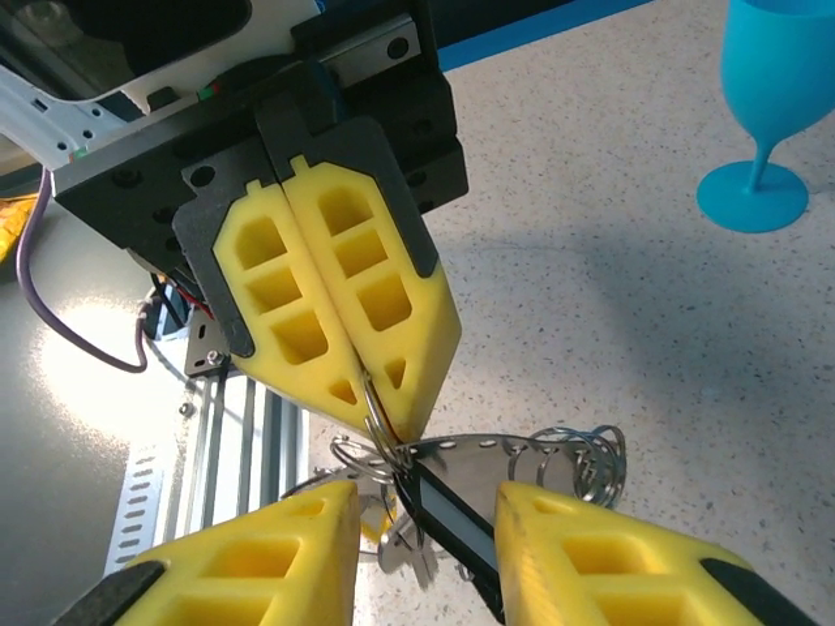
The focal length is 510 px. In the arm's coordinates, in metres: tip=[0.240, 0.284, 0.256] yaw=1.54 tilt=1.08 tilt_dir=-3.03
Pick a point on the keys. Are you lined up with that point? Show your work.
Keys: pixel (442, 515)
Spot straight below the gripper: (441, 522)
Gap right in the picture ≈ 0.001 m
Gap up in the picture ≈ 0.002 m
Picture right, in the arm's axes = (cos(yaw), sin(yaw)) = (cos(1.54), sin(1.54)) = (0.031, 1.000)
Picture up, in the arm's axes = (-sin(yaw), cos(yaw)) = (-1.000, 0.031)
Move = gap right · picture right + gap up · picture up = 0.001 · (0.031, 1.000) + 0.002 · (-1.000, 0.031) = (-0.002, 0.001) m
New position = tip + move = (0.240, 0.284) + (-0.002, 0.001) = (0.238, 0.285) m
Distance to move = √((-0.002)² + 0.001²) = 0.002 m
Lined up (within 0.02 m)? 0.002 < 0.02, so yes
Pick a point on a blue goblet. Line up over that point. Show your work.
Blue goblet: pixel (770, 106)
Spot straight below the gripper: (441, 522)
Gap right in the picture ≈ 0.178 m
Gap up in the picture ≈ 0.249 m
Picture right, in the arm's axes = (cos(yaw), sin(yaw)) = (cos(1.54), sin(1.54)) = (0.031, 1.000)
Picture up, in the arm's axes = (-sin(yaw), cos(yaw)) = (-1.000, 0.031)
Move = gap right · picture right + gap up · picture up = 0.178 · (0.031, 1.000) + 0.249 · (-1.000, 0.031) = (-0.243, 0.186) m
New position = tip + move = (0.240, 0.284) + (-0.243, 0.186) = (-0.003, 0.470) m
Distance to move = √((-0.243)² + 0.186²) = 0.306 m
Lined up to begin with (within 0.02 m)? 0.306 ≥ 0.02, so no
